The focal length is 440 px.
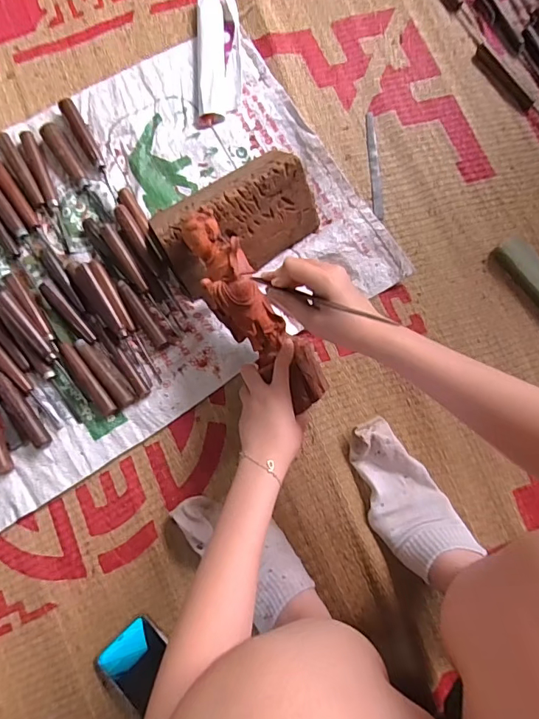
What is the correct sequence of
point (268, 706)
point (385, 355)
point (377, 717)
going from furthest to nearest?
point (385, 355) > point (377, 717) > point (268, 706)

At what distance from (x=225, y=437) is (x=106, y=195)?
1.239 ft

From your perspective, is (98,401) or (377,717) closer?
(377,717)

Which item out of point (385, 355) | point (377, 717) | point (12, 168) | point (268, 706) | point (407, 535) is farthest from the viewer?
point (12, 168)

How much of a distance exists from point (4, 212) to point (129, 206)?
0.171 meters

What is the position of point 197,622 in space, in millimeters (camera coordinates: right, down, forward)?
(-56, 207, 348)

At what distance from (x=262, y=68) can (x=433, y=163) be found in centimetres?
28.7

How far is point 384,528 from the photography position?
1.830 ft

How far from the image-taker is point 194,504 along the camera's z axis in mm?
557

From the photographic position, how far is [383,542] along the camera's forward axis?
571 mm

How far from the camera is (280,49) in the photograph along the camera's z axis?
655mm

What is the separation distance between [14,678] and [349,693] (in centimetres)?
56.0

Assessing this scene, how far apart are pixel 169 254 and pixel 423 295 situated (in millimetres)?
350

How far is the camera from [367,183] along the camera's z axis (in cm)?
63.9

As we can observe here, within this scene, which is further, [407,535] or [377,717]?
[407,535]

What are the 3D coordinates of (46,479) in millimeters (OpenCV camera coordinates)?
(-286, 155, 569)

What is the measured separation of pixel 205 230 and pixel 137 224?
139 millimetres

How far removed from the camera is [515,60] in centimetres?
65.8

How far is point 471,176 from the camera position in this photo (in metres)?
0.647

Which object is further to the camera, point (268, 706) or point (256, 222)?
point (256, 222)

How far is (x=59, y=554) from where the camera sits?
0.563 m

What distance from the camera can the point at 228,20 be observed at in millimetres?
654

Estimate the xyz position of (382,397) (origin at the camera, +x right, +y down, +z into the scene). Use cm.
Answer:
(15.4, 5.2, 60.3)
